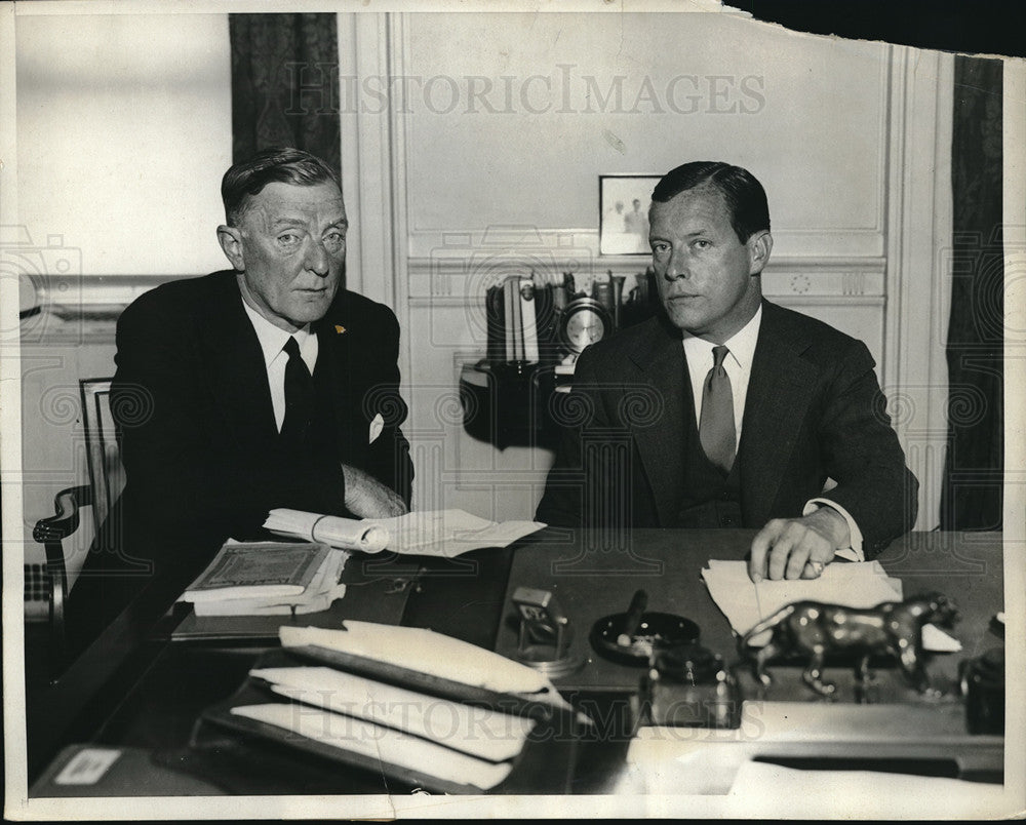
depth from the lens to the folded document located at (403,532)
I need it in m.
Approximately 1.929m.
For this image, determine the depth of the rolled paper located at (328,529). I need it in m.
Approximately 1.873m.
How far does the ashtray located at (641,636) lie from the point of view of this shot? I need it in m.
Approximately 1.629m.
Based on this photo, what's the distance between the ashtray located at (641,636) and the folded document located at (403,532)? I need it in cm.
Approximately 44.9cm.
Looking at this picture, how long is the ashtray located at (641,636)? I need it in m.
Approximately 0.133m.
